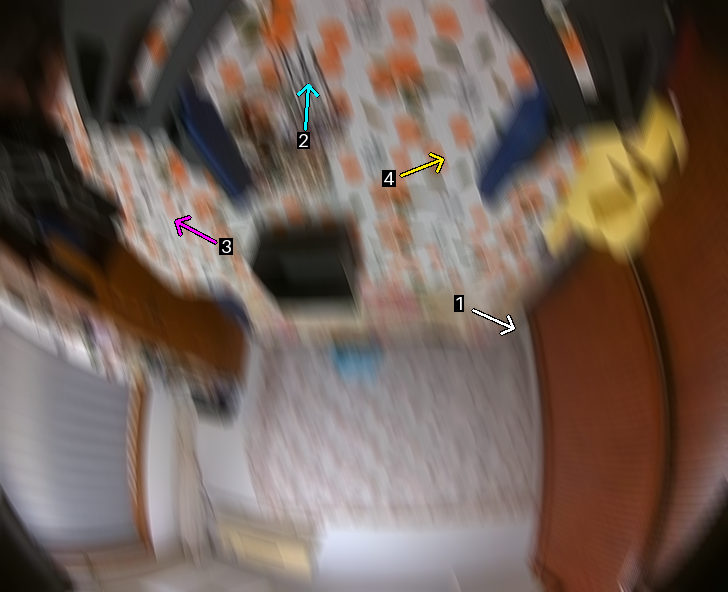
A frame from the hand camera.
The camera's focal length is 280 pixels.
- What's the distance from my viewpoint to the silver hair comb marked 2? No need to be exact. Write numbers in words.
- one hundred ninety-three millimetres
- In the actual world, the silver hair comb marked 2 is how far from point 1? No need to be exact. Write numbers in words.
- two thousand four hundred eleven millimetres
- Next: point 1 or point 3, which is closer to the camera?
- point 3
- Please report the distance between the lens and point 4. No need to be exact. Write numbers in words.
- two hundred fifty-eight millimetres
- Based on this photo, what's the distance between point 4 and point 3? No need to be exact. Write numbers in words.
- three hundred sixty-four millimetres
